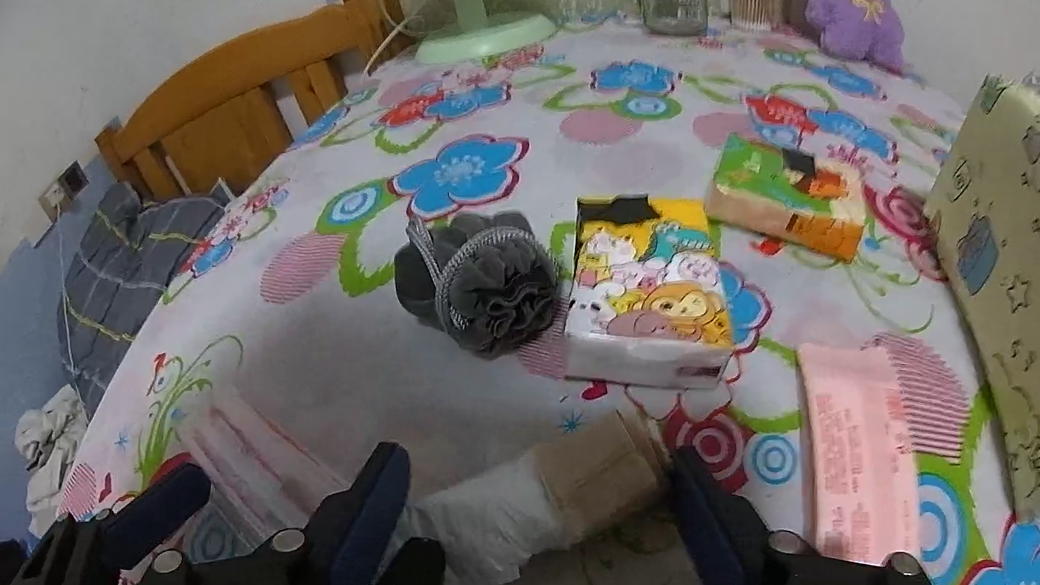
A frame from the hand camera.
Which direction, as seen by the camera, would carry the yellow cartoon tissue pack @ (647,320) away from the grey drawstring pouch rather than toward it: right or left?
right
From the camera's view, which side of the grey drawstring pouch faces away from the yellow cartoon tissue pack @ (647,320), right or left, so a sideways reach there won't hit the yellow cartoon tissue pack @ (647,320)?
left
